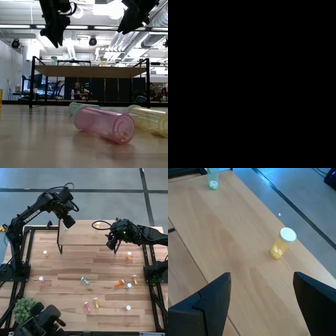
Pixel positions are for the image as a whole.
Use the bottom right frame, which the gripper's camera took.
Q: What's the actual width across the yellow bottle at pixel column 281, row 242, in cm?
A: 2.3 centimetres.
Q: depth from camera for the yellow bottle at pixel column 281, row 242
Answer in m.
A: 0.240 metres.
